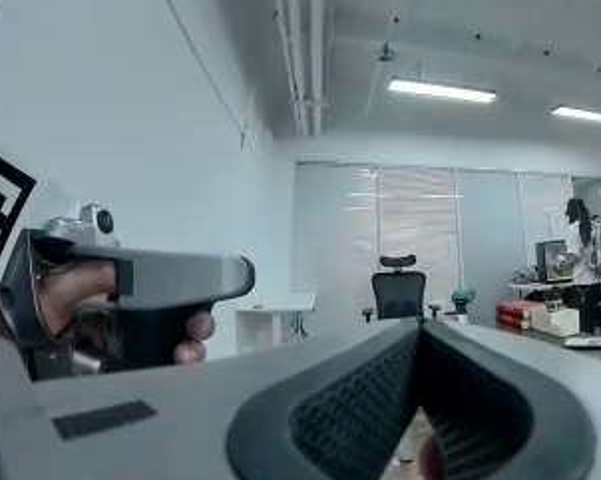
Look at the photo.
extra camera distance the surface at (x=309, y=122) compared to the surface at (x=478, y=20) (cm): 131
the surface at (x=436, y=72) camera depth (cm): 325
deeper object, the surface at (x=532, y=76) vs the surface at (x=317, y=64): surface at (x=532, y=76)
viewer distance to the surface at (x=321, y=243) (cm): 382
